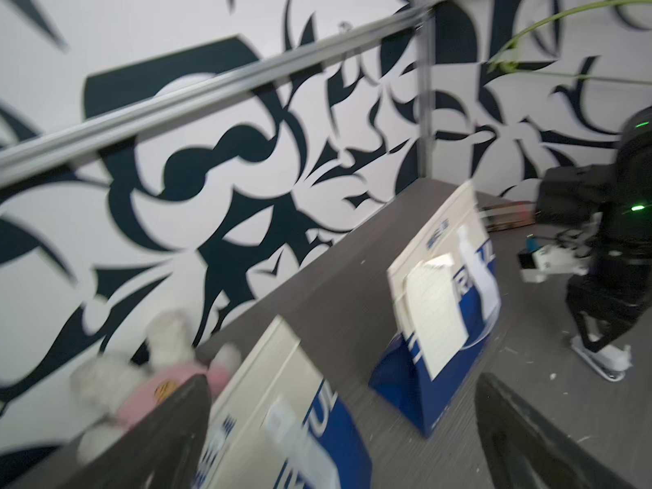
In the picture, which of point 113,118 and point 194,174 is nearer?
point 113,118

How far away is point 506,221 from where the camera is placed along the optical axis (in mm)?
611

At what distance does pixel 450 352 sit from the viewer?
0.335 metres

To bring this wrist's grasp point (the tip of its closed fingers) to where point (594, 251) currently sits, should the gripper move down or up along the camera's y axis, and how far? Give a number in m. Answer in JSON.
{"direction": "up", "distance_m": 0.039}

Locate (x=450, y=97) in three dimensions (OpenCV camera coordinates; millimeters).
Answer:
(342, -376, 719)

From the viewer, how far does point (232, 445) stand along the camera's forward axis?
19.9cm

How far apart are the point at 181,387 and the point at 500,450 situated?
9.7 cm

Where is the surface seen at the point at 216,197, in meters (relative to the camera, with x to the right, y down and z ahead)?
(-0.210, -0.086, 0.534)

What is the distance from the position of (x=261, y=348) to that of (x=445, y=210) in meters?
0.228

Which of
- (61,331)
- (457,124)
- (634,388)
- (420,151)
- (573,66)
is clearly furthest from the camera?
(420,151)

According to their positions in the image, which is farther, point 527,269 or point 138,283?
point 138,283

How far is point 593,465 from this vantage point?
2.25 inches

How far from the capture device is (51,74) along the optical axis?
355 mm

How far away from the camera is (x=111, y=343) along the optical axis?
48.9cm

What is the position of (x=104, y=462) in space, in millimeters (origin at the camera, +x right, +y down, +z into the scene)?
(-49, 45, 64)

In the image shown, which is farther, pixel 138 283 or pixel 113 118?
pixel 138 283

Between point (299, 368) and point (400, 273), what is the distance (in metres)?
0.125

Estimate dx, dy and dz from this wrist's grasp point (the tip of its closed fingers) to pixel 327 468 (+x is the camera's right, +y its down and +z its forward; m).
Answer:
(-0.002, 0.148, 0.165)

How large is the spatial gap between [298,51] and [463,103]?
46.2 centimetres

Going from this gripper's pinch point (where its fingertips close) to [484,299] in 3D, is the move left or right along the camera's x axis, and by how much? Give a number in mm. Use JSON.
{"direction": "right", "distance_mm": 207}

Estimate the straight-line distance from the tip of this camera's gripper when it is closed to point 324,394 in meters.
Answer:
0.197

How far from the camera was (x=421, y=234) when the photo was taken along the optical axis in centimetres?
28.0

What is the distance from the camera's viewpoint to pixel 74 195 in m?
0.405

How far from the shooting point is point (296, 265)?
70.9cm

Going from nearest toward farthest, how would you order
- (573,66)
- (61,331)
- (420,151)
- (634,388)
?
(634,388) < (61,331) < (573,66) < (420,151)

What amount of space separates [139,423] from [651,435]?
0.534 m

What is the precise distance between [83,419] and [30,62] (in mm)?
517
